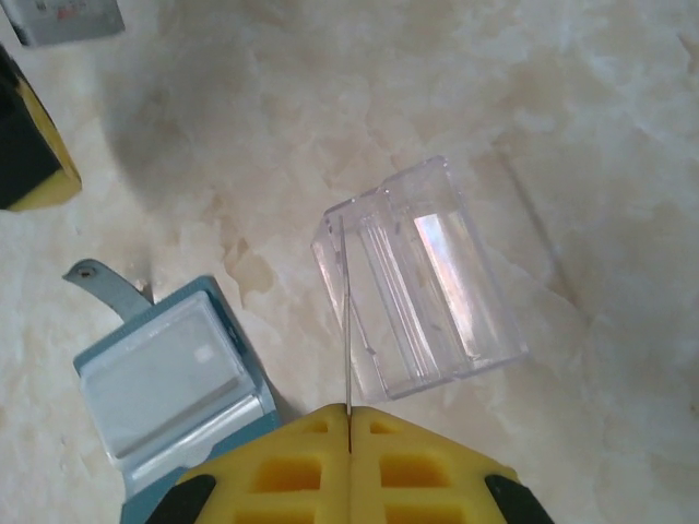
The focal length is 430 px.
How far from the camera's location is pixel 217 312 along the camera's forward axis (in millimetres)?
268

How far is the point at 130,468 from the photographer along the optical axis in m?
0.25

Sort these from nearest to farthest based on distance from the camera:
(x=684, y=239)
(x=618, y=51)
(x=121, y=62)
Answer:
(x=684, y=239)
(x=618, y=51)
(x=121, y=62)

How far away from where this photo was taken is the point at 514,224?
260 millimetres

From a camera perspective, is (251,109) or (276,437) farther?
(251,109)

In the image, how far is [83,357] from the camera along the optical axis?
276 millimetres

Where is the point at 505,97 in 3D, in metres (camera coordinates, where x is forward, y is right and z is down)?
(0.276, 0.101, -0.109)

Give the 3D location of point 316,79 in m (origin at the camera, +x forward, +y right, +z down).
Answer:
(0.296, -0.023, -0.130)

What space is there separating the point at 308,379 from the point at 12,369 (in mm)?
203

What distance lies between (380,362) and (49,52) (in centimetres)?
34.4

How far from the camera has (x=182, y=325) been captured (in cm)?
26.2

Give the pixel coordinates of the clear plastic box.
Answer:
(426, 284)

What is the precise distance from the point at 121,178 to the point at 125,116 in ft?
0.16

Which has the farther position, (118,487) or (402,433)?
(118,487)

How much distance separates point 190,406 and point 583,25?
1.135 ft

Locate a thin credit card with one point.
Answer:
(347, 317)

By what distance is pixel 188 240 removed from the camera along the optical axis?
28.6 cm

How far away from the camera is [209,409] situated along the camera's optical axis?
0.25m

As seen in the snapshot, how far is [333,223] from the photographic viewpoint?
0.28 meters
